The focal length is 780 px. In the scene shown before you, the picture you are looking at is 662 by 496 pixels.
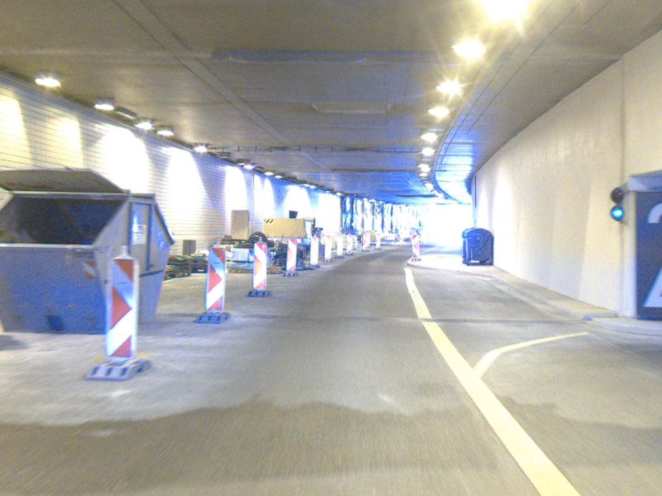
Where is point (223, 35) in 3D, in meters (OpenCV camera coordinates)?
(-1.73, -3.24, 12.45)

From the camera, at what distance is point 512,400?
23.7 ft

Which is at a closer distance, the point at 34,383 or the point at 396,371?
the point at 34,383

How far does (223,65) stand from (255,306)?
14.7 ft

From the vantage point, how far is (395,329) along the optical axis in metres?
12.1

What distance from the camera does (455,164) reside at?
3580 centimetres

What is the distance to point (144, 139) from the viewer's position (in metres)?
24.6

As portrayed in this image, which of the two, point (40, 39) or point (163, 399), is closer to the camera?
point (163, 399)

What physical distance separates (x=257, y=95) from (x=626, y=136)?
8.42 m

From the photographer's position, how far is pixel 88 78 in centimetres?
1649

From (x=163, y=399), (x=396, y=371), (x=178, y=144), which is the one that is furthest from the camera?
(x=178, y=144)

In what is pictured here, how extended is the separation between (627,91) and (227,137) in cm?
1624

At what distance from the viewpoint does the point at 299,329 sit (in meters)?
11.9

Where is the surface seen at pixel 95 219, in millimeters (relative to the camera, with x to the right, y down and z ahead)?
(-4160, -485, 13917)

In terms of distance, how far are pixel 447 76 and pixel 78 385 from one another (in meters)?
9.93

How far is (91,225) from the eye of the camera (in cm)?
1404

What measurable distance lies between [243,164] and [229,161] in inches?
28.6

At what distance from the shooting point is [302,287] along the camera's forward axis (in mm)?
20327

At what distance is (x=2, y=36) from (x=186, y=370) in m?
7.37

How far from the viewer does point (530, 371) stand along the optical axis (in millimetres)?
8693

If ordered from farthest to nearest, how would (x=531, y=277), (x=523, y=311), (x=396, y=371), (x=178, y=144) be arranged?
(x=178, y=144)
(x=531, y=277)
(x=523, y=311)
(x=396, y=371)

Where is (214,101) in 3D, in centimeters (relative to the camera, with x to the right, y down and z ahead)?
(-286, -343, 1921)
